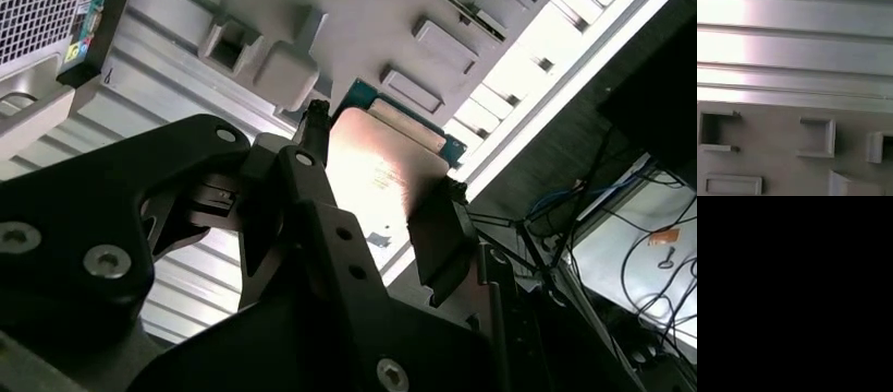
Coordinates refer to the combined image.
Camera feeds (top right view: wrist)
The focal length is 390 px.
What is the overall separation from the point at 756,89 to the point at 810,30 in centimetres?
8.2

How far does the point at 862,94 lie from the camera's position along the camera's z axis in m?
0.407

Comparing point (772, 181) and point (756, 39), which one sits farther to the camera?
point (756, 39)

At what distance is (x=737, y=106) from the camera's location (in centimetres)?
39.9

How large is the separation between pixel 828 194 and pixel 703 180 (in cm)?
12.4

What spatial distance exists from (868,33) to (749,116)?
5.86 inches

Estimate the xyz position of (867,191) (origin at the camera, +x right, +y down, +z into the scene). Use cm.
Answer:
(4.7, 6.0, 25.0)

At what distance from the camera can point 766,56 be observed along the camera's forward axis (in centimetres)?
41.0

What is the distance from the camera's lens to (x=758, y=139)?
0.393 meters

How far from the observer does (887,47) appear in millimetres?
412

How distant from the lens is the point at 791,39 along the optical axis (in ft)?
1.354

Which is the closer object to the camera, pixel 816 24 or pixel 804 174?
pixel 804 174

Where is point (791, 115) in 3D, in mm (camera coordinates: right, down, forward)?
(-4, 18, 397)

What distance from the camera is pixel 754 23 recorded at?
414 mm

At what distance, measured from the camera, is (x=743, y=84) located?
40.7 centimetres

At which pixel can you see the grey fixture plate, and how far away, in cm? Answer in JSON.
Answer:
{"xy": [789, 161], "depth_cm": 39.0}

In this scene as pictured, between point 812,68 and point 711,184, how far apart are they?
0.155 metres
